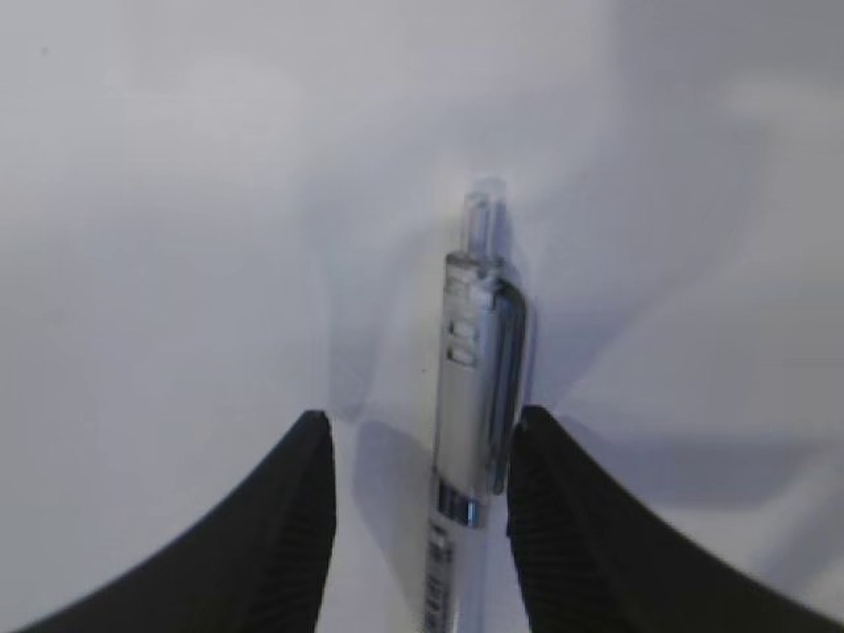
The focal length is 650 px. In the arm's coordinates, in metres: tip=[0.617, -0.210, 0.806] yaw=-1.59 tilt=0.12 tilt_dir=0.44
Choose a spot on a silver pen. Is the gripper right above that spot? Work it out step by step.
Silver pen: pixel (472, 437)
Spot straight below the gripper: (420, 401)
Offset right in the picture ≈ 0.010 m
Offset up in the picture ≈ -0.003 m
Picture right, in the arm's axes = (cos(yaw), sin(yaw)) = (cos(-1.59), sin(-1.59)) = (-0.019, -1.000)
Picture up, in the arm's axes = (-sin(yaw), cos(yaw)) = (1.000, -0.019)
Move = offset right * picture right + offset up * picture up = 0.010 * (-0.019, -1.000) + (-0.003) * (1.000, -0.019) = (-0.003, -0.010) m
Goal = tip + move = (0.617, -0.210) + (-0.003, -0.010) = (0.614, -0.220) m
Length of the move = sqrt((-0.003)^2 + (-0.010)^2) = 0.010 m
Lined up (within 0.02 m)? 0.010 < 0.02, so yes
